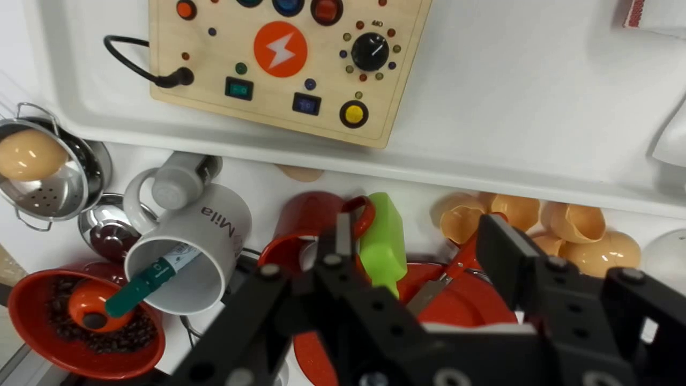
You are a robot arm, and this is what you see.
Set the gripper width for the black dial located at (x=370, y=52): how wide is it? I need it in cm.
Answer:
Around 2.7 cm across.
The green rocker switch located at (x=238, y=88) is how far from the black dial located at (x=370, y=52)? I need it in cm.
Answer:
It's about 10.4 cm.
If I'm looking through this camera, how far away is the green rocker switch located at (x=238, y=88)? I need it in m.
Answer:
Approximately 0.302 m.
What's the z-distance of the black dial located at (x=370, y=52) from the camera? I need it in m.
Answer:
Looks like 0.278 m.
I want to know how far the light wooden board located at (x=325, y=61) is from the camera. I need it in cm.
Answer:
The camera is 28.9 cm from the light wooden board located at (x=325, y=61).
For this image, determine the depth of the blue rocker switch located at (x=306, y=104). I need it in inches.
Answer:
The blue rocker switch located at (x=306, y=104) sits about 12.0 in away.
